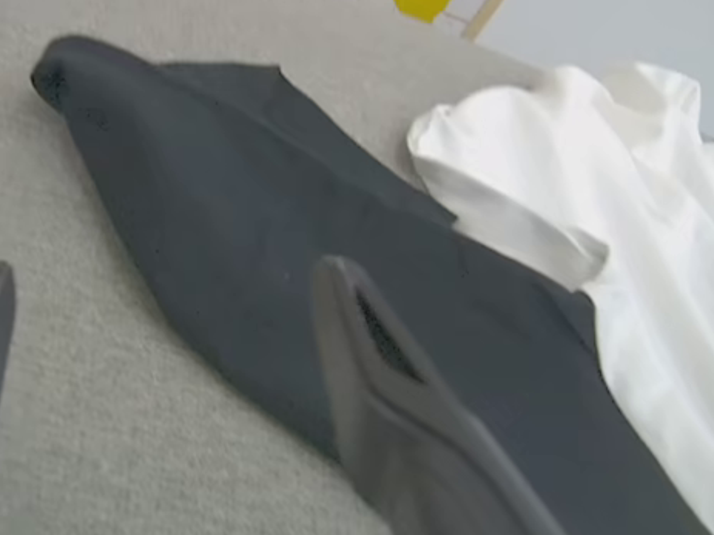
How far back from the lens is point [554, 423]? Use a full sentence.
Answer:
From the lens, point [554, 423] is about 268 mm away.
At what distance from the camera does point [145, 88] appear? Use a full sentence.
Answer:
The range from the camera to point [145, 88] is 224 mm.
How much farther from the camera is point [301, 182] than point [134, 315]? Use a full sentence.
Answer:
The range offset of point [301, 182] beyond point [134, 315] is 59 mm.
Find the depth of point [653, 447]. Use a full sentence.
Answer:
Point [653, 447] appears at a camera distance of 276 mm.
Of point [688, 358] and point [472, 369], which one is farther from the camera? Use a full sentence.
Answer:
When point [472, 369] and point [688, 358] are compared by camera distance, the farther is point [688, 358].
